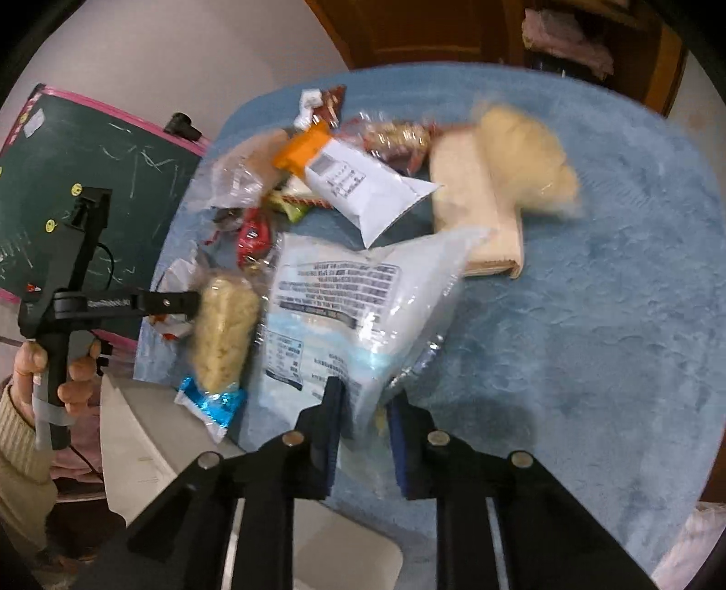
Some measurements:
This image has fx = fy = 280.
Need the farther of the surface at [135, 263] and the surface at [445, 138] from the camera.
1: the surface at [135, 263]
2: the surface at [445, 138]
1
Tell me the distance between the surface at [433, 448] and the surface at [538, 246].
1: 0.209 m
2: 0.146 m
2
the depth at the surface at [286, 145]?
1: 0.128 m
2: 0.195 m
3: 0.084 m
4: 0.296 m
2
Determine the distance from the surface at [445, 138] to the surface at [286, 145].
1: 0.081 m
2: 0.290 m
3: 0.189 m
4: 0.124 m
4
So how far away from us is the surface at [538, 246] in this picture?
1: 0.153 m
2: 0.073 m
1
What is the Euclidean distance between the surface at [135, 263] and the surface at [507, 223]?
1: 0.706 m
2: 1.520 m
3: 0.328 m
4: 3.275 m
1
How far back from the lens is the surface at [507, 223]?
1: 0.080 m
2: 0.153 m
2
